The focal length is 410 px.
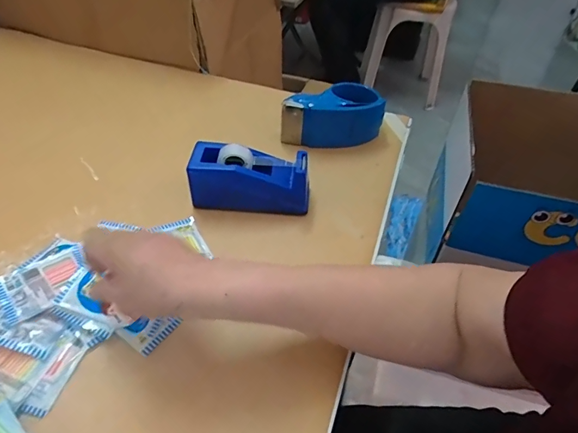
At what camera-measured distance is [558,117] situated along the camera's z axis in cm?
59.2

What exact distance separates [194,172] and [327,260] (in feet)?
0.63

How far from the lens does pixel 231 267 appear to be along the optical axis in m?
0.34

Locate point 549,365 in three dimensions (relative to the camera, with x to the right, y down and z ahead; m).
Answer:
(0.167, 0.095, 0.261)

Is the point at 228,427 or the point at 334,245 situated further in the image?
the point at 334,245

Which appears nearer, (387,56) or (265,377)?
(265,377)

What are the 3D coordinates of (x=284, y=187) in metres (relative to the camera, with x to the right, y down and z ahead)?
(-0.006, -0.036, 0.508)

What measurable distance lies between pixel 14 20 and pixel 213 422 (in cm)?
92.8

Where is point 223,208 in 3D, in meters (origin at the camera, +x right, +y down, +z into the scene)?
(-0.085, -0.010, 0.527)

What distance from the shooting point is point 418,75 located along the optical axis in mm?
1983

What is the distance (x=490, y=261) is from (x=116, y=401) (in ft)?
1.46

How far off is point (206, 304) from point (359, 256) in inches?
9.25

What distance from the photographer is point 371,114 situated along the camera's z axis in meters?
0.61

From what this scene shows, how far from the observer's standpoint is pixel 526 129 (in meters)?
0.64

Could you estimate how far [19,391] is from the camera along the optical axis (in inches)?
14.17

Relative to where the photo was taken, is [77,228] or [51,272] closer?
[51,272]

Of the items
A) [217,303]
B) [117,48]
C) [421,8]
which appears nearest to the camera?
[217,303]

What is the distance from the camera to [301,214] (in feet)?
1.73

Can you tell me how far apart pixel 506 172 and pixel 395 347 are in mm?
514

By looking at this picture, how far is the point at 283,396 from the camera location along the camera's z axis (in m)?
0.40

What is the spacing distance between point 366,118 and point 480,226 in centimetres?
22.9

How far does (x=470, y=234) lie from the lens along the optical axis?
497 mm

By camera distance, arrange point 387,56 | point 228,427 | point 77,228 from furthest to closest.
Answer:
point 387,56
point 77,228
point 228,427
